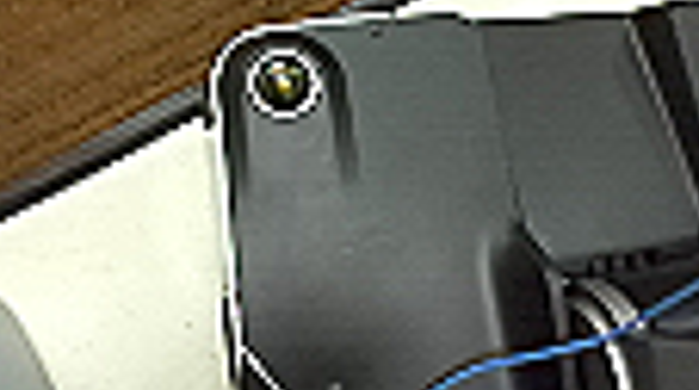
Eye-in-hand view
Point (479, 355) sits 41.5 cm from the camera.
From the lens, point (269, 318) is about 42.2 cm away.
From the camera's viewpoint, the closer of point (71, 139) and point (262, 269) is point (262, 269).
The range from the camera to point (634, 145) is 50.0 cm.
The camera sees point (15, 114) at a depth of 69.4 cm.
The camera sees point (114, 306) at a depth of 67.9 cm.
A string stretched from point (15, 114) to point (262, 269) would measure 44.1 cm.
